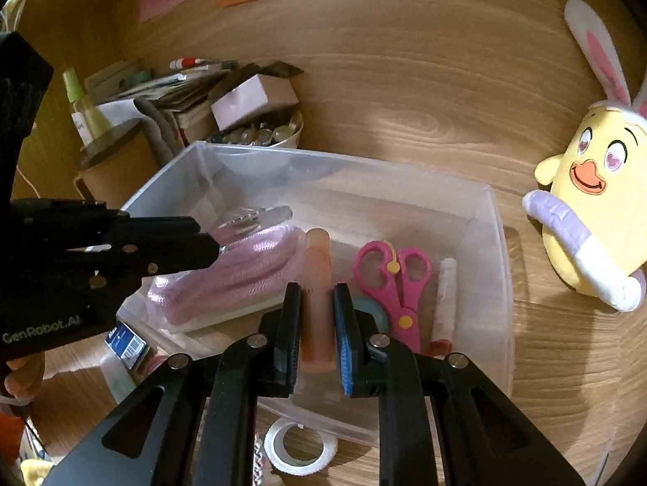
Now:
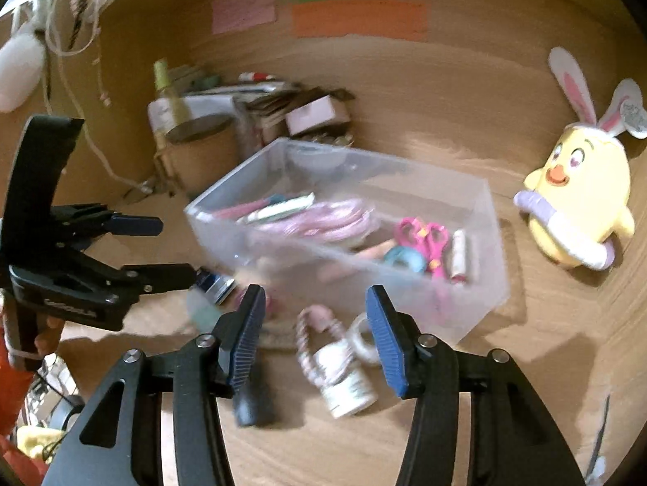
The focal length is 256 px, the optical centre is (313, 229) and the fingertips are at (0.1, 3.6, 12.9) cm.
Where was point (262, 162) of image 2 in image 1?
[176, 175]
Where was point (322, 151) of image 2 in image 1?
[257, 152]
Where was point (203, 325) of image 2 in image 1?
[118, 397]
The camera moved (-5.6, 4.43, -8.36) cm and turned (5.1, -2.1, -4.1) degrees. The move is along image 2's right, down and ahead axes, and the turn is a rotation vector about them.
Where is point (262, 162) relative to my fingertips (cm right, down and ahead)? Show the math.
Same point in image 1: (176, 175)
Lens distortion: too large to triangulate
Depth by eye ≈ 29.0 cm
Right of the camera ≈ -6.0 cm
Down from the camera ≈ -7.9 cm
From the fingertips = (right, down, depth) − fingertips = (-6.0, -7.9, 29.0) − (0.1, 3.6, 12.9) = (-6.1, -11.5, 16.1) cm
Between the fingers? no
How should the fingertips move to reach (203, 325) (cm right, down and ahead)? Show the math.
Same point in image 1: (118, 397)
Lens distortion: too large to triangulate
Depth by eye ≈ 19.2 cm
Right of the camera ≈ -9.3 cm
Down from the camera ≈ 8.0 cm
From the fingertips = (right, down, depth) − fingertips = (-9.3, 8.0, 19.2) − (0.1, 3.6, 12.9) = (-9.4, 4.4, 6.3) cm
Between the fingers? no
